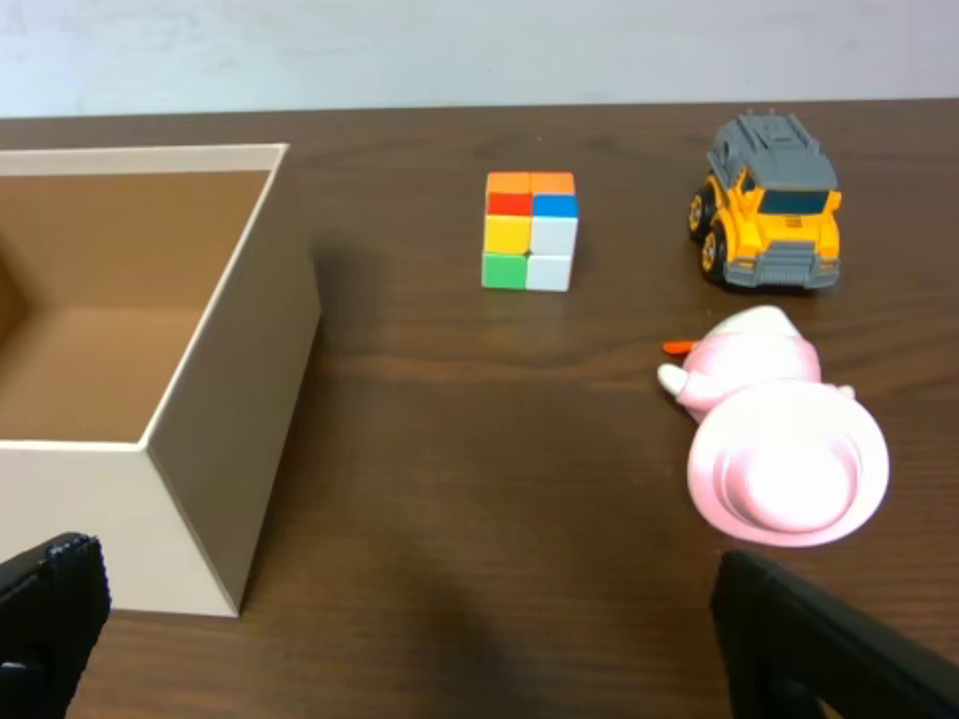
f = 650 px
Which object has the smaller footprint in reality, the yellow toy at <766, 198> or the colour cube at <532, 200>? The colour cube.
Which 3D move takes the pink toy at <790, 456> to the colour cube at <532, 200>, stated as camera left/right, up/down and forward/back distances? 0.063 m to the left, 0.119 m up, 0.131 m forward.
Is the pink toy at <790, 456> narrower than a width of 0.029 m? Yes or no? No.
